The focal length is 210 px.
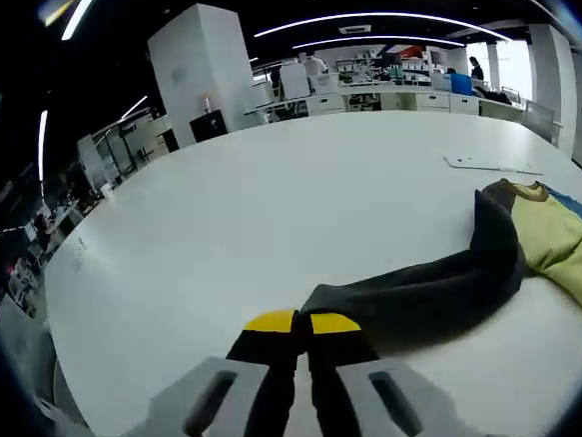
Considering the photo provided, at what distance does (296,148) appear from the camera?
0.536m

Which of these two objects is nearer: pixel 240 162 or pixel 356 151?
pixel 356 151

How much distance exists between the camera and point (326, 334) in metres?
0.080

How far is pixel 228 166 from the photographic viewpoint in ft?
1.856

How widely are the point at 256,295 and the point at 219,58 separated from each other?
8.932 ft

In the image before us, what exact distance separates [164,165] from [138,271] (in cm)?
91.1

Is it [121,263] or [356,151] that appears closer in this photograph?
[121,263]

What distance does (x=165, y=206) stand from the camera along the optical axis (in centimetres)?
46.6

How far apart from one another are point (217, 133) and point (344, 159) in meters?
2.109

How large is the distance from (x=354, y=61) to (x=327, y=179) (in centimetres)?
667.4

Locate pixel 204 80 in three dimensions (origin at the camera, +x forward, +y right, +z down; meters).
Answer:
(1.904, -1.020, -1.590)

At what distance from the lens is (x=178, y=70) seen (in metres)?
1.847

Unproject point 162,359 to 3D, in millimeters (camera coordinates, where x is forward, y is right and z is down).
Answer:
(150, -135, 144)

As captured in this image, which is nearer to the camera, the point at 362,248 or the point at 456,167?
the point at 362,248

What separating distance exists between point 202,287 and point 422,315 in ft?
0.740

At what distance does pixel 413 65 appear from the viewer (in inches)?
148.14

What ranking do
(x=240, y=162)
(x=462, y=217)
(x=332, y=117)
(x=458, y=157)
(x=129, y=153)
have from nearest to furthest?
(x=462, y=217) → (x=458, y=157) → (x=240, y=162) → (x=332, y=117) → (x=129, y=153)

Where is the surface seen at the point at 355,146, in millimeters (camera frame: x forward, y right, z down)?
(459, 151, -169)

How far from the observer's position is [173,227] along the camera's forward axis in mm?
363

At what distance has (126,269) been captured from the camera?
29.3 cm

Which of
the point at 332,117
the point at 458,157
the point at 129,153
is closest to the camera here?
the point at 458,157

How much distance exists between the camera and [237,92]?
87.83 inches

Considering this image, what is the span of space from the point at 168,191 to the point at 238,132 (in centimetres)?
60.2
